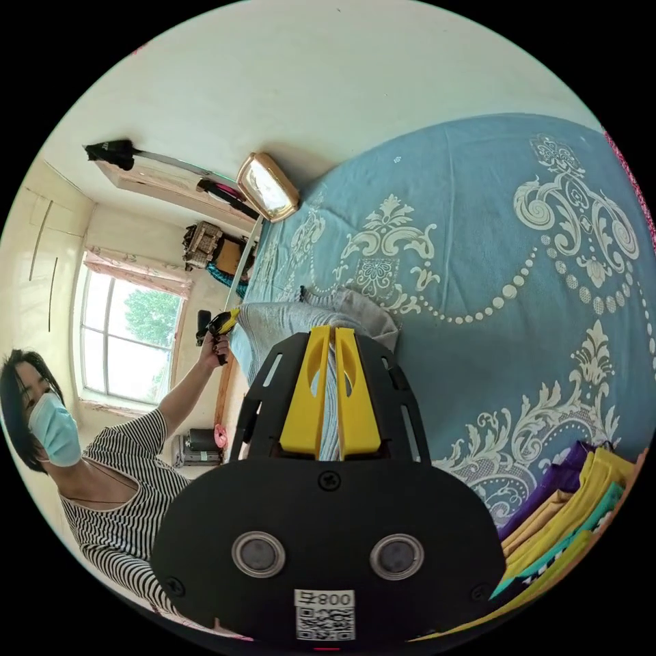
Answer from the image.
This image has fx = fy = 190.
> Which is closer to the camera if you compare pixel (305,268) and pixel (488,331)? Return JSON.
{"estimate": "pixel (488,331)"}
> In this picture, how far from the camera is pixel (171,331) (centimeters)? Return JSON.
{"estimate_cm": 294.0}
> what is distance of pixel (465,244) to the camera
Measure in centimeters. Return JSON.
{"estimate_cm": 26.4}
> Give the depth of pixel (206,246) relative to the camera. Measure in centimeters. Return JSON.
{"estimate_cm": 209.5}
